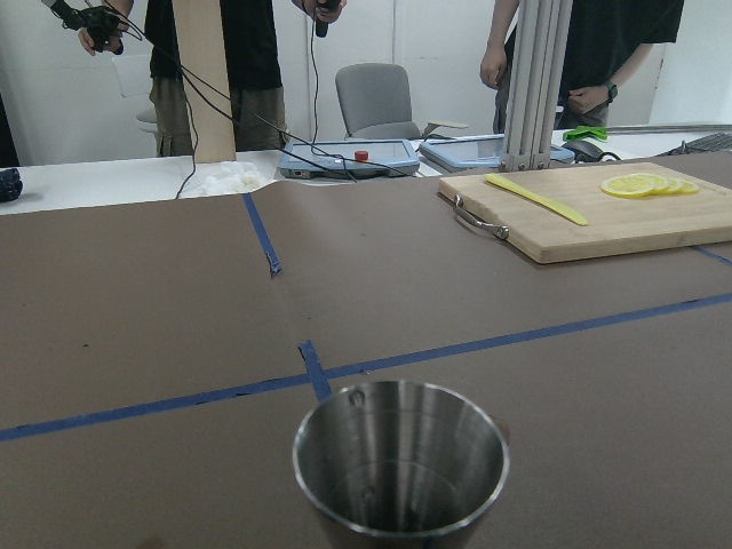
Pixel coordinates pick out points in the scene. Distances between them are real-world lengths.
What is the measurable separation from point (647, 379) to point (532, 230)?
0.682 feet

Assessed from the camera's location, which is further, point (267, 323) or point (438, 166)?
point (438, 166)

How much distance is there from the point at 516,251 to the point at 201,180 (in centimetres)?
76.4

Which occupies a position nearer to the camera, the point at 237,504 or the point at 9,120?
the point at 237,504

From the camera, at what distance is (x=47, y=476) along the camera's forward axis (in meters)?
0.263

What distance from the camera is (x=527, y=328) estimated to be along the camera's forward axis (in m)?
0.387

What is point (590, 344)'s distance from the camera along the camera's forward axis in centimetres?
36.9

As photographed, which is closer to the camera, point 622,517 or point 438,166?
point 622,517

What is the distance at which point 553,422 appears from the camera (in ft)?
0.981

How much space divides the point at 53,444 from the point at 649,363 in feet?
1.184

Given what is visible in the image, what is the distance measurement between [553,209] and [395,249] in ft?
0.592

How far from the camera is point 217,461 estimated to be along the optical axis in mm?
272

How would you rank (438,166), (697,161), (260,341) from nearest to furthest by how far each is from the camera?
1. (260,341)
2. (697,161)
3. (438,166)

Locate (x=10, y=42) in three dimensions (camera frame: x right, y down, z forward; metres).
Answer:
(-1.356, -0.895, 2.010)

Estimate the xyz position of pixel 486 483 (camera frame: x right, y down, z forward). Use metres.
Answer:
(0.029, 0.049, 0.128)

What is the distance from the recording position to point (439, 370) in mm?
343

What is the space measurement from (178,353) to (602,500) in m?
0.266

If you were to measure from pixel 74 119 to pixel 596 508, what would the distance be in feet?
8.054

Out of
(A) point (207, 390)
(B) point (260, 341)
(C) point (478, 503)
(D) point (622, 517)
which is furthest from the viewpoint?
(B) point (260, 341)

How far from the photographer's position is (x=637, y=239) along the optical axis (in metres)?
0.501

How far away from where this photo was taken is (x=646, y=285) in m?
0.451

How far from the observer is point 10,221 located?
59.0 centimetres

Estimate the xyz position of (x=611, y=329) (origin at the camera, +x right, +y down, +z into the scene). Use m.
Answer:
(0.178, 0.038, 0.386)
